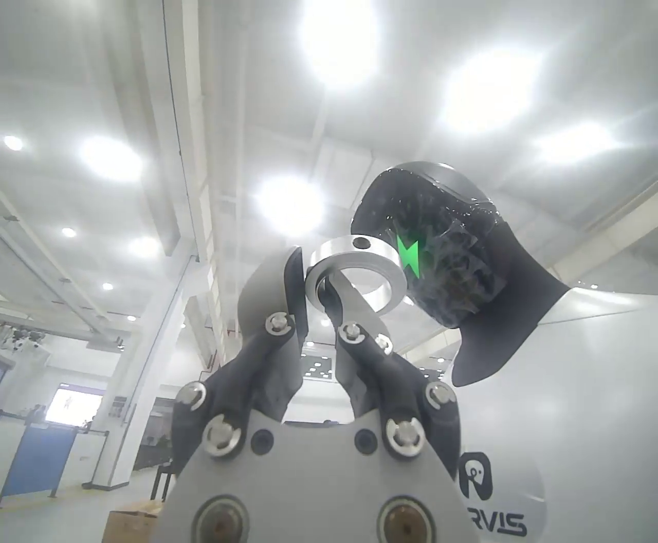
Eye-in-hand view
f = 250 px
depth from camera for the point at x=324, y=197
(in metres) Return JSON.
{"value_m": 5.59}
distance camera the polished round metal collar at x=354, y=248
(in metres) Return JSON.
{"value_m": 0.12}
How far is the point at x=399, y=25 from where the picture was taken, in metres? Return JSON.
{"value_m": 2.98}
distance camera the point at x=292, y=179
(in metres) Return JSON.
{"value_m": 5.28}
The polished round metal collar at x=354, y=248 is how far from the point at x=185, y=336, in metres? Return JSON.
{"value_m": 8.28}
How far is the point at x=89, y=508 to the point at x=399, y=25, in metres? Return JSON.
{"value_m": 7.84}
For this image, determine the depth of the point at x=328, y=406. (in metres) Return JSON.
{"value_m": 6.86}
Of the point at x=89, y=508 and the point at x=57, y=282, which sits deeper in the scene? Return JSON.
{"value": "point at x=57, y=282"}
